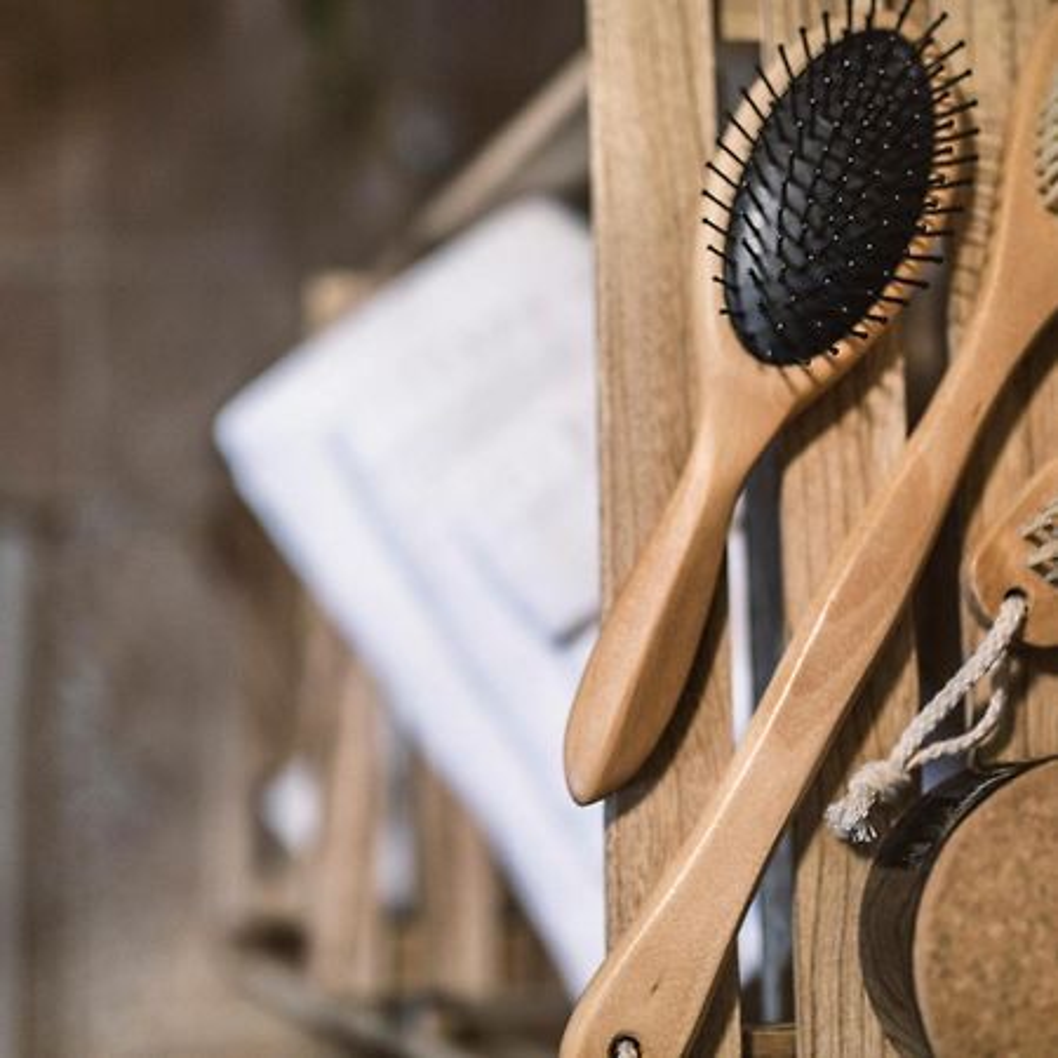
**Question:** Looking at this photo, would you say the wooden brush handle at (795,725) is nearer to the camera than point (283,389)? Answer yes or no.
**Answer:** yes

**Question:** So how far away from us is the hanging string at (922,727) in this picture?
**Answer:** roughly 59.5 cm

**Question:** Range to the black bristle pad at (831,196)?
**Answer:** roughly 60.3 cm

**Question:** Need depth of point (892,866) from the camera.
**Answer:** roughly 59.4 cm

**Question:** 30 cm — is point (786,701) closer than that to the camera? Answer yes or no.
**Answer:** no

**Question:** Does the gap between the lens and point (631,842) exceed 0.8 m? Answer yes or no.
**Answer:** no

